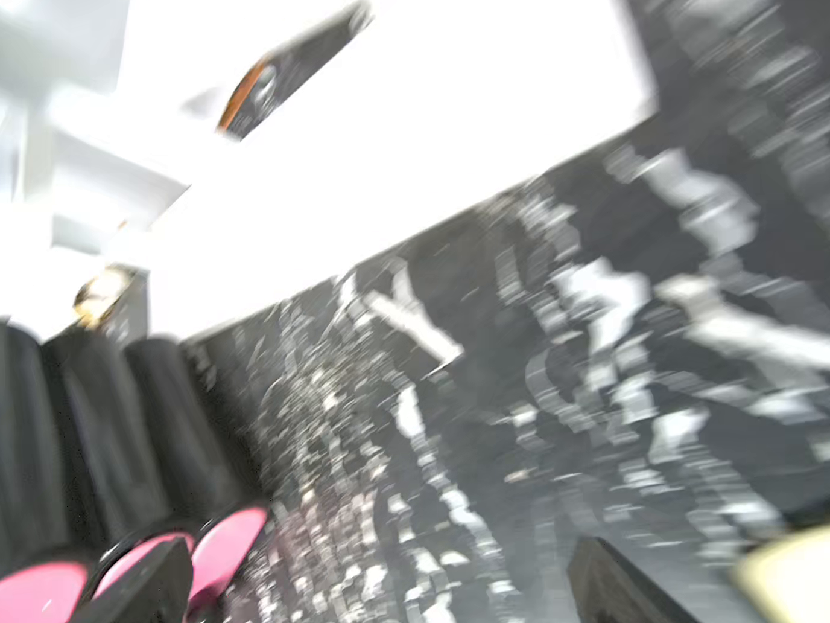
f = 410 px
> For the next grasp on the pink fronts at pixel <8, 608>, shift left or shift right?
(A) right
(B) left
(B) left
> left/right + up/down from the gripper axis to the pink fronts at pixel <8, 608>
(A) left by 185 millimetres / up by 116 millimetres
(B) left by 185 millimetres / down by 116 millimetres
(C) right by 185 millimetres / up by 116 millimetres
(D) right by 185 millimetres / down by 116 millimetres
(B) left by 185 millimetres / down by 116 millimetres
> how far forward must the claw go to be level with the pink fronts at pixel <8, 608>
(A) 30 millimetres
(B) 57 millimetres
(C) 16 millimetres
(B) 57 millimetres
